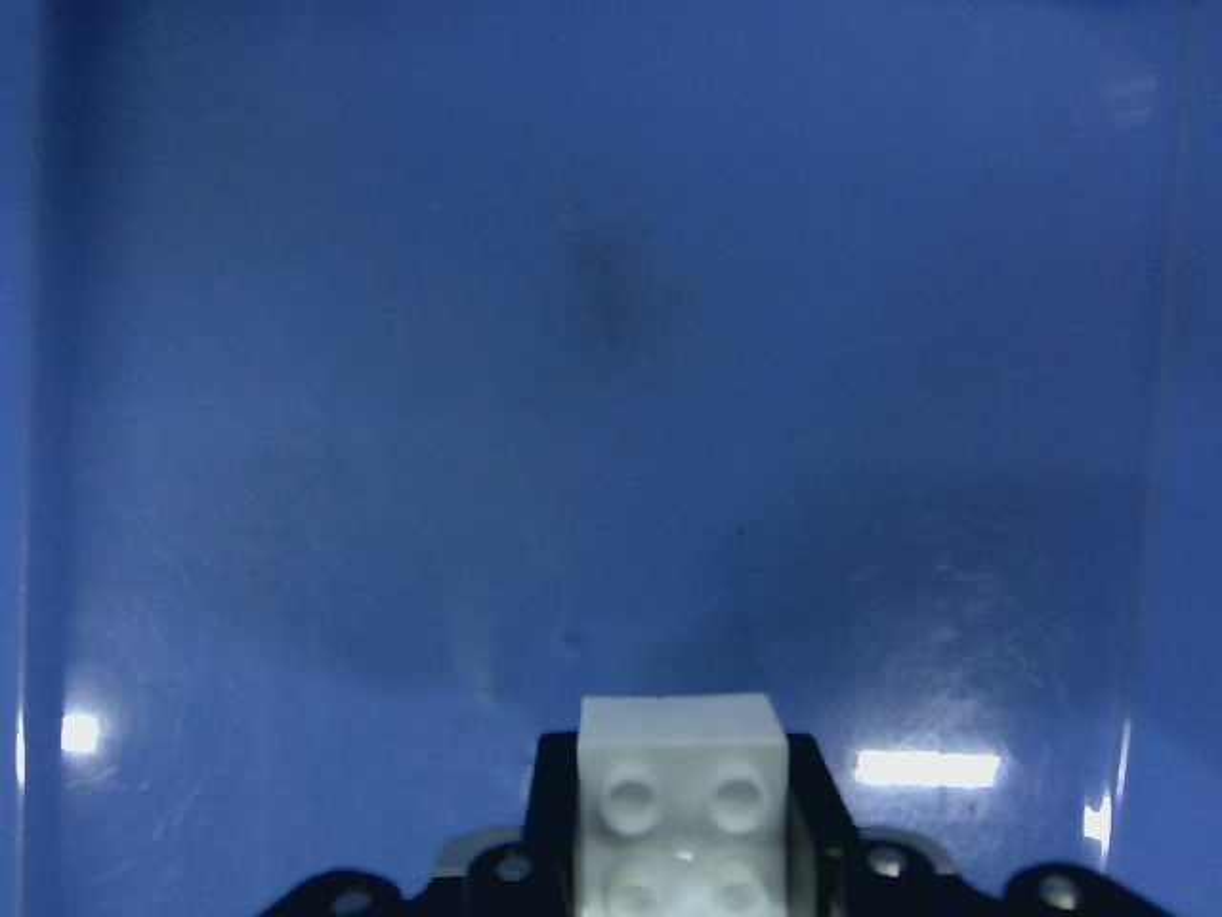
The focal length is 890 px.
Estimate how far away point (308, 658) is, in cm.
17.7
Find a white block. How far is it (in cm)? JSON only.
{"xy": [684, 774], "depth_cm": 13.4}
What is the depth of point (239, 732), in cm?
17.8
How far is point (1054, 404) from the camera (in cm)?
17.2
